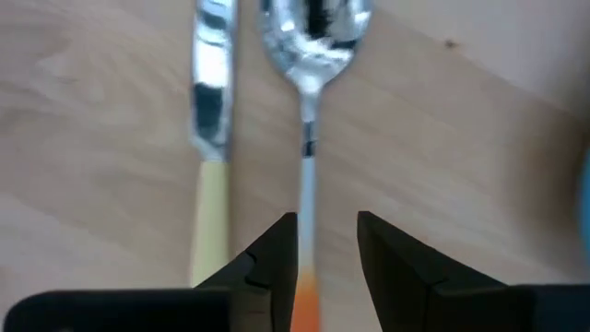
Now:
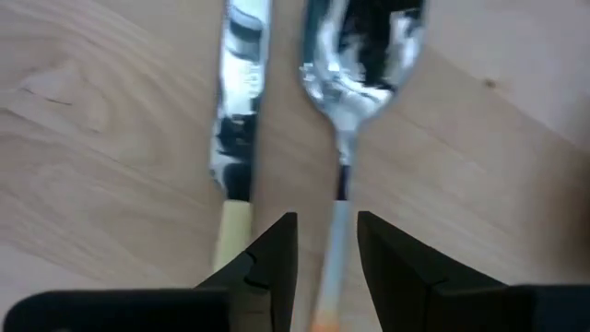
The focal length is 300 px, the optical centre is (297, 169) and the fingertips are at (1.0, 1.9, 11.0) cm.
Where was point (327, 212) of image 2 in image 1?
[295, 169]
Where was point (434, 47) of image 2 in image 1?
[388, 9]
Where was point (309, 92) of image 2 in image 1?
[273, 61]
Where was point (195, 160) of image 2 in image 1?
[177, 125]
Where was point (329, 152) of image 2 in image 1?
[295, 113]
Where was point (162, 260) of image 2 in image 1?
[150, 216]
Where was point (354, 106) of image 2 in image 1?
[314, 69]
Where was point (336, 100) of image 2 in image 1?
[295, 64]
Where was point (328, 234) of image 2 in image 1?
[298, 191]
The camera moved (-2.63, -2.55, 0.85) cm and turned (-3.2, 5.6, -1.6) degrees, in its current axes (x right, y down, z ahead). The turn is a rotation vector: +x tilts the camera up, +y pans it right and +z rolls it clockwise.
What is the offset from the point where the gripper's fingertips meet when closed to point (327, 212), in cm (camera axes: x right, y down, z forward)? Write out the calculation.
In image 1: (295, 169)
Lens distortion: small
Corrected for the turn = (295, 169) rotated by (3.2, -5.6, 1.6) degrees = (266, 152)
Disparity in x = 266 - 327 = -61 px
Pixels from centre = 266 - 297 = -31 px
Depth = (focal length · move right - pixels from centre · move ahead) / disparity = (300 · (-2.63) - (-31) · 0.85) / (-61) = (-789 - (-26.35)) / (-61) = -762.65 / (-61) = 12.5 cm
Right of the camera = (x - centre x) · depth / focal length = (327 - 297) · 12.5 / 300 = 1.2 cm
Down from the camera = (y - centre y) · depth / focal length = (212 - 169) · 12.5 / 300 = 1.8 cm
From the fingertips = (right, down, depth) - fingertips = (1.2, 1.8, 12.5) - (1.0, 1.9, 11.0) = (0.2, -0.1, 1.5) cm
Is that point where the fingertips would close? maybe
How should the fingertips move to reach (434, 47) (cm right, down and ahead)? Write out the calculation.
In image 1: (388, 9)
Lens distortion: small
Corrected for the turn = (388, 9) rotated by (3.2, -5.6, 1.6) degrees = (364, -6)
Disparity in x = 364 - 434 = -70 px
Pixels from centre = 364 - 297 = 67 px
Depth = (focal length · move right - pixels from centre · move ahead) / disparity = (300 · (-2.63) - 67 · 0.85) / (-70) = (-789 - 56.95) / (-70) = -845.95 / (-70) = 12.1 cm
Right of the camera = (x - centre x) · depth / focal length = (434 - 297) · 12.1 / 300 = 5.5 cm
Down from the camera = (y - centre y) · depth / focal length = (47 - 169) · 12.1 / 300 = -4.9 cm
From the fingertips = (right, down, depth) - fingertips = (5.5, -4.9, 12.1) - (1.0, 1.9, 11.0) = (4.5, -6.8, 1.1) cm
Is that point where the fingertips would close? no
